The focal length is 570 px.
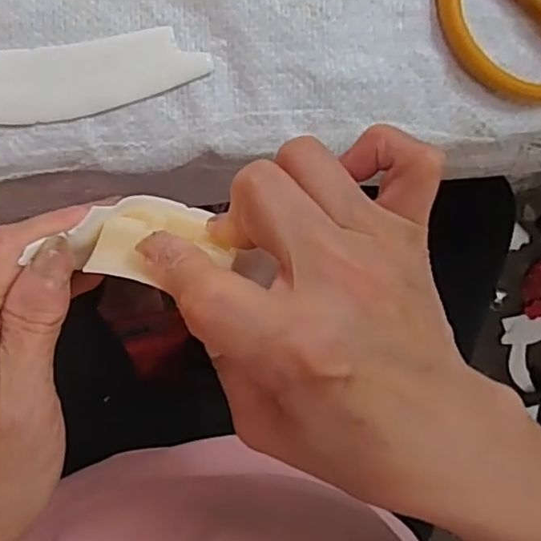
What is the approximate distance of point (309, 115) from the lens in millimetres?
275

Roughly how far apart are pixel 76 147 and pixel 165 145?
0.136ft

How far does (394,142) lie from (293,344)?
0.077 m

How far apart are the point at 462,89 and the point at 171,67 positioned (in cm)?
14.1

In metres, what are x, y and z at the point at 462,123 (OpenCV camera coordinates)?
(0.090, -0.073, 0.297)

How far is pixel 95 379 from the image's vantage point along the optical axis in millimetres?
362

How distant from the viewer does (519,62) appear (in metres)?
0.302

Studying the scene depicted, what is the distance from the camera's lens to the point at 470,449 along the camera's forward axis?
19.9cm

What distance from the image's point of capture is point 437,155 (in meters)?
0.193

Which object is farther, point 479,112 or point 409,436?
point 479,112

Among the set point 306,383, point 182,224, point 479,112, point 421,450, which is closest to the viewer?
point 306,383

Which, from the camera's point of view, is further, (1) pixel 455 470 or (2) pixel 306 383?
(1) pixel 455 470

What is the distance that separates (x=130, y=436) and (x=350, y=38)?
0.271 m

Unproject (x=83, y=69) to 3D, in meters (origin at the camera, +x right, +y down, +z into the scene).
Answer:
(-0.085, -0.092, 0.243)

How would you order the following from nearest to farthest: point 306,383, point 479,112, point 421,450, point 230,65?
point 306,383, point 421,450, point 230,65, point 479,112

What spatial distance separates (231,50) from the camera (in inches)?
10.33

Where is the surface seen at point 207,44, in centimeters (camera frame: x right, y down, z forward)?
(-3.0, -10.6, 26.0)

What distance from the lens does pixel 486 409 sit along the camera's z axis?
20.7 cm

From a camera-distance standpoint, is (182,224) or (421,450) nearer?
(421,450)

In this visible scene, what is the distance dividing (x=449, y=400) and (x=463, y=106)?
0.159 m

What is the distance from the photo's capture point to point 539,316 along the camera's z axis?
1.128m

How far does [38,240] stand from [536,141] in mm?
254

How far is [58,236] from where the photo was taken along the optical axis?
0.571 feet
